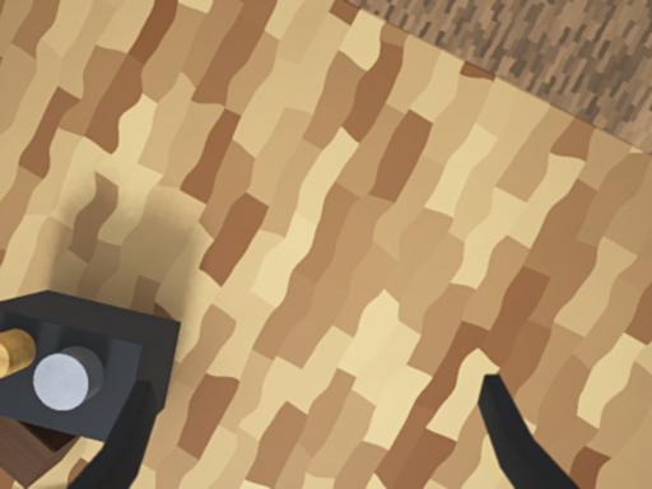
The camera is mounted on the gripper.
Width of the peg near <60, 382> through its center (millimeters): 32
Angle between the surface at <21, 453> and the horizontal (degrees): 0
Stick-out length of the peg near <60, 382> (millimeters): 16
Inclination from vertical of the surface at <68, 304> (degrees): 0
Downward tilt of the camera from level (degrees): 84
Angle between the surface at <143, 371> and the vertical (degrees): 1
